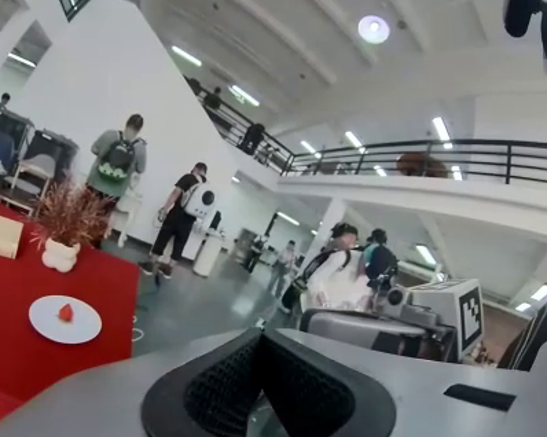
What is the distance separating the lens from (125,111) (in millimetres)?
2470

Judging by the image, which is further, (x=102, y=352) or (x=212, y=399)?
(x=102, y=352)

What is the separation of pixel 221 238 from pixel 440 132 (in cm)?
522.8

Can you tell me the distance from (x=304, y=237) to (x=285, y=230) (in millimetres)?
551

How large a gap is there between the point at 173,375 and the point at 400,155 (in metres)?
4.619

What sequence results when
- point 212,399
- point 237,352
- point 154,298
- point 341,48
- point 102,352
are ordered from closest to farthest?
point 212,399 → point 237,352 → point 102,352 → point 154,298 → point 341,48

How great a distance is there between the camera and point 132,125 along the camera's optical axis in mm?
1934

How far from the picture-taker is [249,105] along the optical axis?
18.684 feet

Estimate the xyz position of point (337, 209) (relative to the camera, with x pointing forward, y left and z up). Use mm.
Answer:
(3943, -1232, 177)

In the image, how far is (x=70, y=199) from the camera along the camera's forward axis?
0.382m

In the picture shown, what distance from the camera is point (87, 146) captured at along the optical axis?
2.213m

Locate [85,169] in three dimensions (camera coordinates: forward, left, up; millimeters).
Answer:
(2248, 2634, 732)

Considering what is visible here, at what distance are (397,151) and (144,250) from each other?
490.9cm

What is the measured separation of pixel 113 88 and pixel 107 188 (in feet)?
5.799

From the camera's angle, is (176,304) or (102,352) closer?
(102,352)

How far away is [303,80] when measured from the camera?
547.2 cm

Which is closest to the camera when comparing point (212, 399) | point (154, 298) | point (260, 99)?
point (212, 399)

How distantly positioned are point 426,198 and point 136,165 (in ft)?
12.761

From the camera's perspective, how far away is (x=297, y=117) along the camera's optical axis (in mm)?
5850

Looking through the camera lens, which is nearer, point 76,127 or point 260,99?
point 76,127

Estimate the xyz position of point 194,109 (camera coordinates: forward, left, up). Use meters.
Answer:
(3.130, 1.299, 1.862)

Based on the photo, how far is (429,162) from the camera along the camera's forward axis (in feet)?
10.017

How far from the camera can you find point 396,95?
419.1cm
